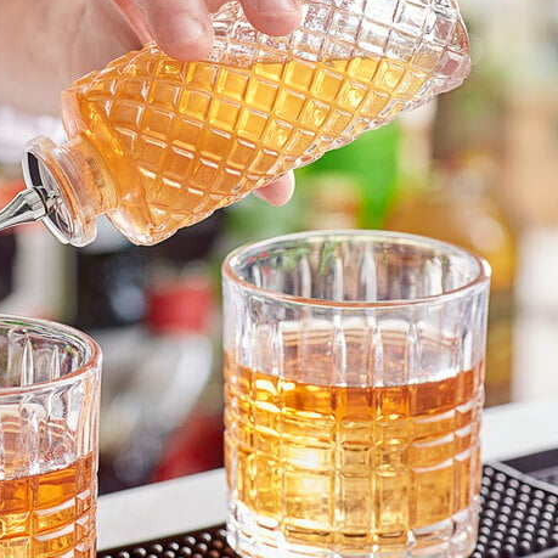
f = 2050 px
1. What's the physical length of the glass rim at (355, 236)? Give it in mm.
I'd say 84 mm.
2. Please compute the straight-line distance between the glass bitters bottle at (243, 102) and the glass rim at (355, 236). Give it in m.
Approximately 0.082 m.
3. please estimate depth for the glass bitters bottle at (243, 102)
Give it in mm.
Roughly 606 mm.
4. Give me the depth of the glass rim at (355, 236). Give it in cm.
Looks like 66.7 cm.
